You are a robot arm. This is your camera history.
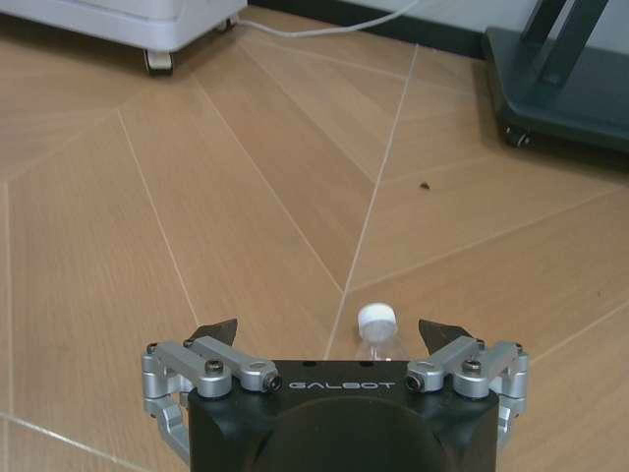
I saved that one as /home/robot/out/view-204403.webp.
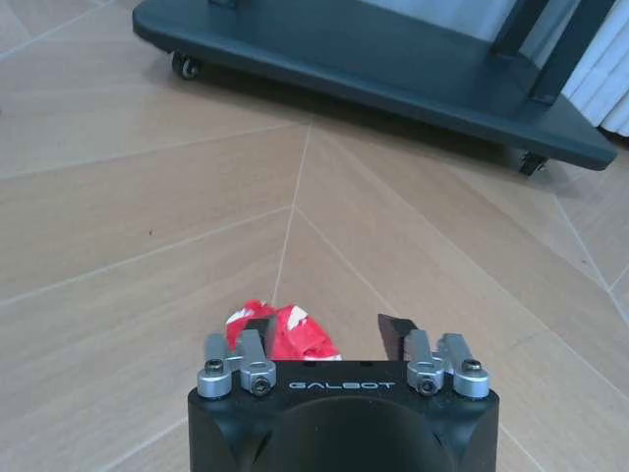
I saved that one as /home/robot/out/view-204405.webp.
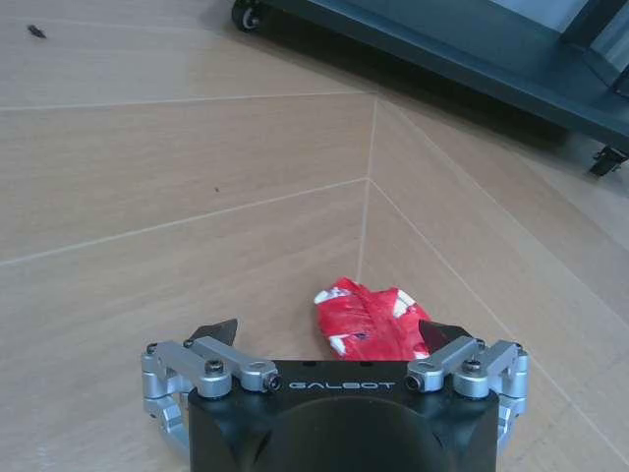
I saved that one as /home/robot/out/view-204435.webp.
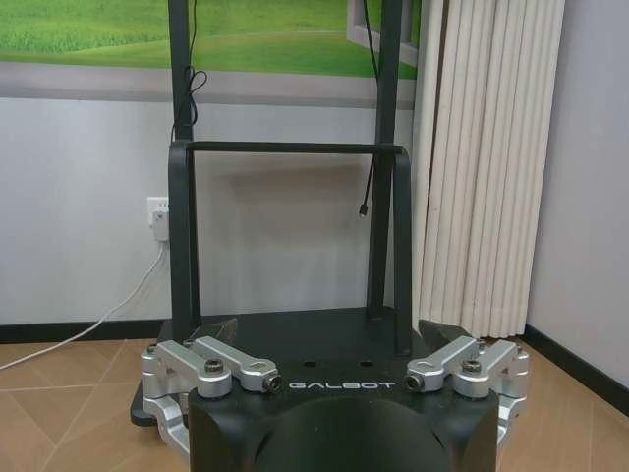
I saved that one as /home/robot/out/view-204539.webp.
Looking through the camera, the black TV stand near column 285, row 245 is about 1179 mm away.
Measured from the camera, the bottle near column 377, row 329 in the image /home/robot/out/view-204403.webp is 324 mm away.
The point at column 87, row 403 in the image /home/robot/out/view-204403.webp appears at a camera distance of 289 mm.
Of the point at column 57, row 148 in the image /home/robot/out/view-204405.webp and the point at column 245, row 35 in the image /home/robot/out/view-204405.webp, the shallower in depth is the point at column 57, row 148 in the image /home/robot/out/view-204405.webp.
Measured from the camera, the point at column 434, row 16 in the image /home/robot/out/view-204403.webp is 916 mm away.
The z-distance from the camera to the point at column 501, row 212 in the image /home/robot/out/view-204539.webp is 1098 mm.
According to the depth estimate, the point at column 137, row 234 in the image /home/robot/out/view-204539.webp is 1109 mm from the camera.
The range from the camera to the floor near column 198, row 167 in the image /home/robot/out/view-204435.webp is 310 mm.
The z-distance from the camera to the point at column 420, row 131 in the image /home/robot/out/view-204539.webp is 1037 mm.
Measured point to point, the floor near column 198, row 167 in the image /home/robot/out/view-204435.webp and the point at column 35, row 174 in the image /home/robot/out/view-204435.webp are 109 mm apart.
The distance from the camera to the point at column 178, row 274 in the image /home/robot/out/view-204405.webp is 331 mm.
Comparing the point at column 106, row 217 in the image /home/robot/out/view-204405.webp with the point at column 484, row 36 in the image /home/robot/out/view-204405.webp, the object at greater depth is the point at column 484, row 36 in the image /home/robot/out/view-204405.webp.
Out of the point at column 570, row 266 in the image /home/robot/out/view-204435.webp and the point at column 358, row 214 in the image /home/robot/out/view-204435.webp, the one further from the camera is the point at column 570, row 266 in the image /home/robot/out/view-204435.webp.
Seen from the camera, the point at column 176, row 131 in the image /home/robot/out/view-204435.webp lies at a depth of 330 mm.
